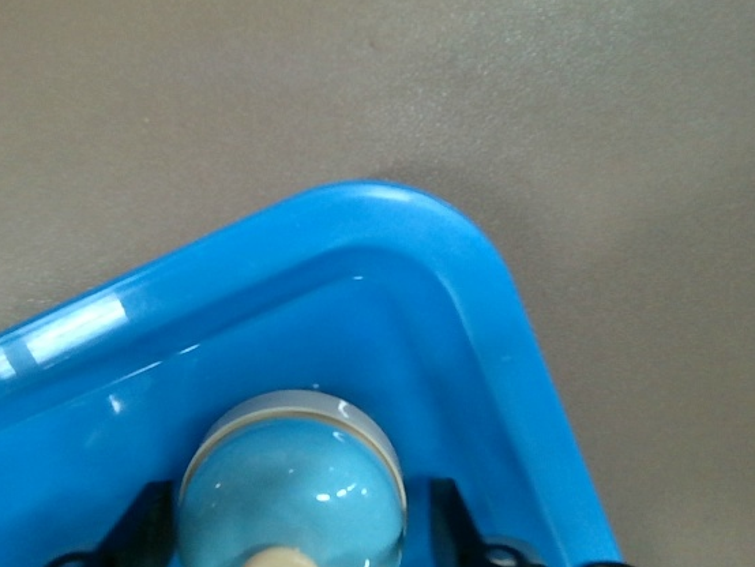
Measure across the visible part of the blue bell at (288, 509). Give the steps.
True size: about 5.5 cm
Endpoints: (176, 509), (406, 509)
Apparent size = 406 - 176 = 230 px
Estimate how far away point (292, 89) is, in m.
0.140
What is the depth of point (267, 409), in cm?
13.5
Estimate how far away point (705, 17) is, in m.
0.134
